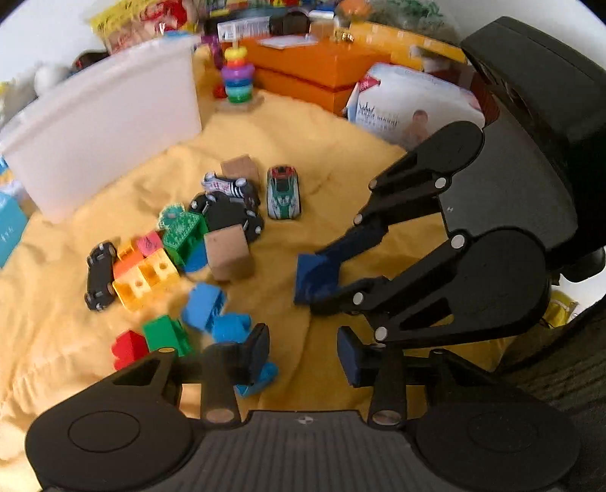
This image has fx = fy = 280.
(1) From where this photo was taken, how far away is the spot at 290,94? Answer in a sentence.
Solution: The depth is 363 mm.
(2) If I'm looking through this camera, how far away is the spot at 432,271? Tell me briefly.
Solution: 114 mm.
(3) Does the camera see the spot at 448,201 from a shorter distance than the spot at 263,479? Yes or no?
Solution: no
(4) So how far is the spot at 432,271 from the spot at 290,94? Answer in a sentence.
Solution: I'd say 369 mm.
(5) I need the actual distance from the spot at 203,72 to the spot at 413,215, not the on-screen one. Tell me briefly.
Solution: Approximately 404 mm.
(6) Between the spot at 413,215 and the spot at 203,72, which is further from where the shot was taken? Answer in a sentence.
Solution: I'd go with the spot at 203,72.
